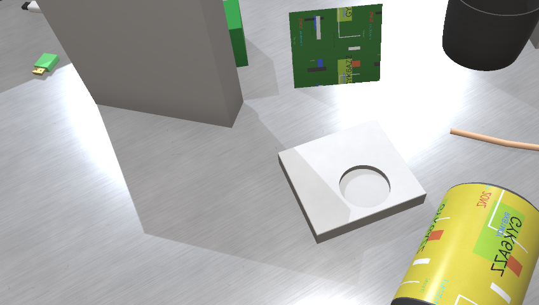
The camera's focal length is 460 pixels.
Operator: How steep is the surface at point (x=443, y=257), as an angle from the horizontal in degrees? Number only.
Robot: 33
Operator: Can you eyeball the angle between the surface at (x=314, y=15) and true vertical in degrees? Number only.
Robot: 20
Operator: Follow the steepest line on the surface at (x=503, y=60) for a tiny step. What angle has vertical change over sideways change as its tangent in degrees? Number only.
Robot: 84
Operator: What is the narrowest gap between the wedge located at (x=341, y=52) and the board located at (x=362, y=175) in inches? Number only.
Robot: 3
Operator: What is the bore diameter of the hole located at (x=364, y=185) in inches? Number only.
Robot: 2
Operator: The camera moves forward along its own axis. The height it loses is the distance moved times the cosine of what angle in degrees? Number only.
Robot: 37
